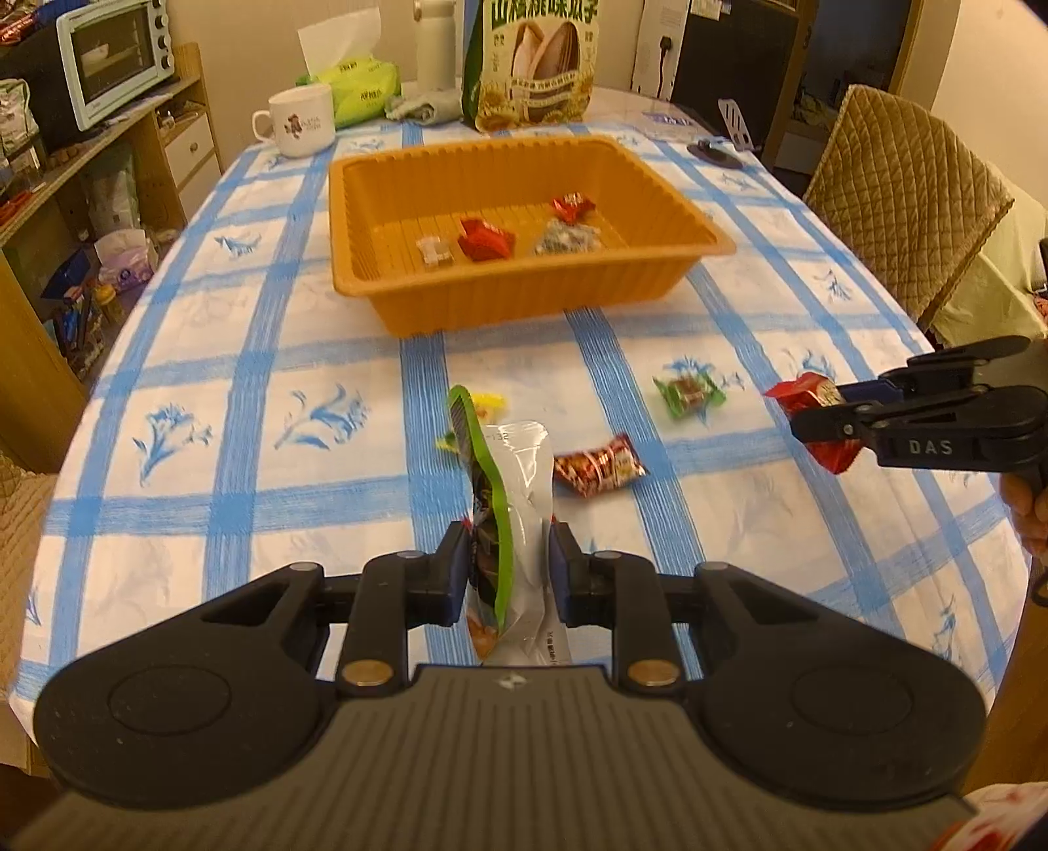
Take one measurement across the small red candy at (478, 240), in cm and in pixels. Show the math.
True span ≈ 4.2 cm
Edge pixels: (458, 237), (513, 246)
Span in the image = √((513 - 458)² + (246 - 237)²) = 56 px
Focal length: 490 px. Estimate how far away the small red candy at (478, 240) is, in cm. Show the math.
Distance from the camera = focal length · true span / span in the image = 490 · 4.2 / 56 = 36.8 cm
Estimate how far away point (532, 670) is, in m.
0.061
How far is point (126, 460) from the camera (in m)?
0.247
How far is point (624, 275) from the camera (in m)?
0.323
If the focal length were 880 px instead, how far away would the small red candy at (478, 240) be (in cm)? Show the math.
Distance from the camera = focal length · true span / span in the image = 880 · 4.2 / 56 = 66.0 cm
